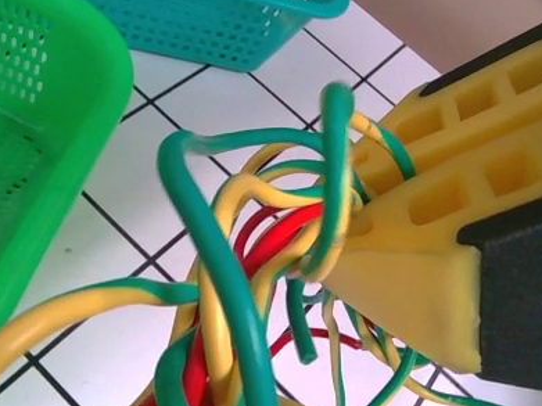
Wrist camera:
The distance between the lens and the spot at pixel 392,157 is 11.6 cm.
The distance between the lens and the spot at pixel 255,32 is 43.4 cm.
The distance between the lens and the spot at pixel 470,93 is 12.0 cm.
